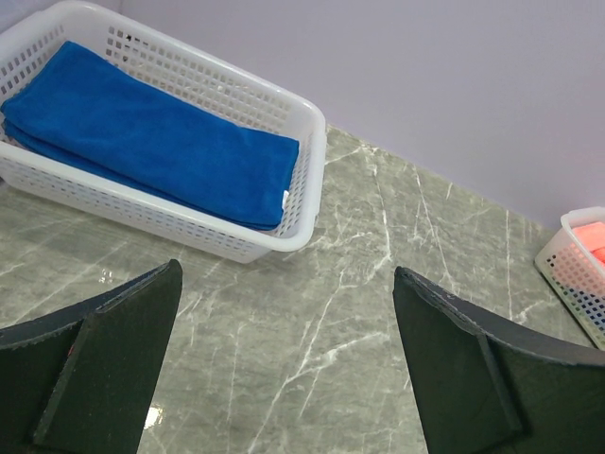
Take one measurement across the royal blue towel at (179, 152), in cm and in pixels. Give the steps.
Actual span: about 29.4 cm
Opposite edges: (27, 85), (282, 197)
Span in pixels = sqrt((282 - 27)^2 + (197 - 85)^2) = 279 px
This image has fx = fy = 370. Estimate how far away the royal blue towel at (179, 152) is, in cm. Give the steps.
Distance from the camera = focal length * actual span / span in pixels = 370 * 29.4 / 279 = 39.0 cm
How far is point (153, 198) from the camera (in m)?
0.327
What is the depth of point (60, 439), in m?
0.078
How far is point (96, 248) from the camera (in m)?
0.388
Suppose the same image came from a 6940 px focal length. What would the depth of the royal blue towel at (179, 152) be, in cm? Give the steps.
Distance from the camera = focal length * actual span / span in pixels = 6940 * 29.4 / 279 = 731.3 cm
